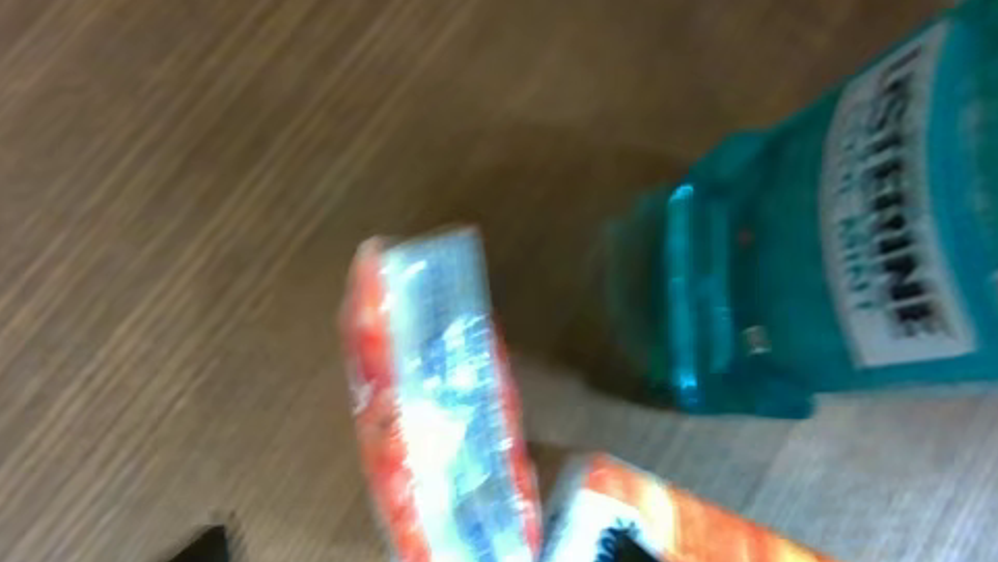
Input: Turned upside down by a half turn, would the image show the teal bottle located at 853,260 in its left half?
Output: Yes
Input: Which direction, right or left, would a camera pan that heads toward the white label located at 905,322?
Output: Right
Input: Would nudging the camera rightward bring the teal bottle located at 853,260 closer to the middle of the view?
Output: Yes
Input: Seen from the wrist camera, if a straight sideways move brings the gripper against the white label located at 905,322, which side of the white label located at 905,322, left or right, gets touched?
Output: Left
